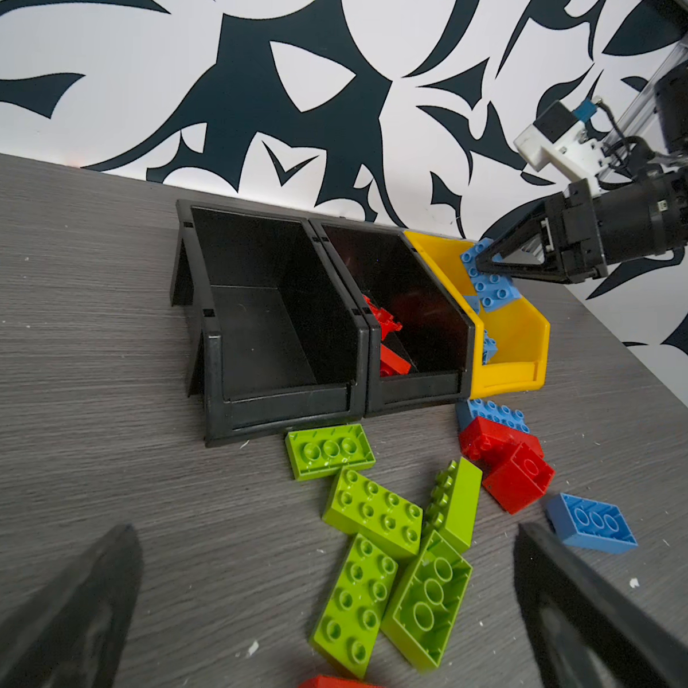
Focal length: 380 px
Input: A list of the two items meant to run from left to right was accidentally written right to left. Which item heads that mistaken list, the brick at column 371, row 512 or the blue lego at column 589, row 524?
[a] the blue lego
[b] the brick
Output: a
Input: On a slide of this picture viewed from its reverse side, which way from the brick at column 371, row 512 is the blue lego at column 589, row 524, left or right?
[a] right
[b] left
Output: b
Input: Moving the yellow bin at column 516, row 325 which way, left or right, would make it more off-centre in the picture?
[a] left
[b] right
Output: b
